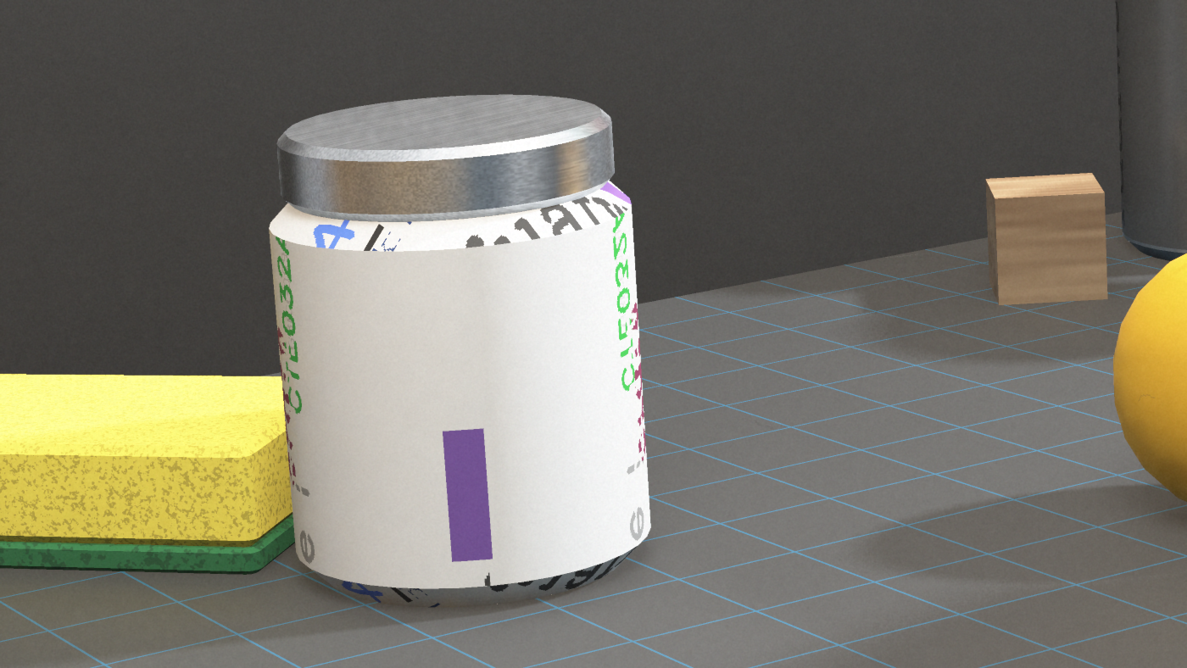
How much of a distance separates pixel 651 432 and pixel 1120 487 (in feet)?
0.42

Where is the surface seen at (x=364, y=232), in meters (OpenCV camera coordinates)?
(-0.047, -0.021, 0.726)

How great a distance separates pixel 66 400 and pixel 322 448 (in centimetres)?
10.4

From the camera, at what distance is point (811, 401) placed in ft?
2.94

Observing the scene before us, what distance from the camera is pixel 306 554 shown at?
75.8 centimetres

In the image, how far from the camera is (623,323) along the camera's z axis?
29.43 inches

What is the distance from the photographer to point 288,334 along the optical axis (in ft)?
2.45

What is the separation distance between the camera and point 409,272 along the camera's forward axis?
0.72 meters

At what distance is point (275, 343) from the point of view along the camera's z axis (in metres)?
1.31

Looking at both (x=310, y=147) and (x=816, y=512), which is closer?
(x=310, y=147)

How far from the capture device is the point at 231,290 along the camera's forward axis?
129.7cm

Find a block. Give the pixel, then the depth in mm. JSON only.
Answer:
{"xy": [1046, 238], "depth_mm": 985}

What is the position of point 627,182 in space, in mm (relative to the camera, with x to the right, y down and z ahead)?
(13, -59, 1378)

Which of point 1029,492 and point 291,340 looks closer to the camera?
point 291,340

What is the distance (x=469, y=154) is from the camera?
72.0 centimetres

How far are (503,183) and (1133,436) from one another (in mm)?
150

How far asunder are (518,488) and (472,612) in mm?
29

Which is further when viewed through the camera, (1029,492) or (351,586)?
(1029,492)
